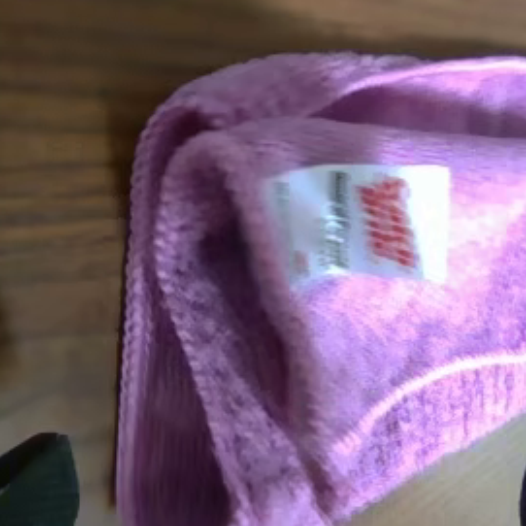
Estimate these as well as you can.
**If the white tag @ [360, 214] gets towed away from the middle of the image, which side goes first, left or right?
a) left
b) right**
b

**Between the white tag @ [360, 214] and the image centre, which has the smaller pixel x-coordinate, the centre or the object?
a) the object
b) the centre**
b

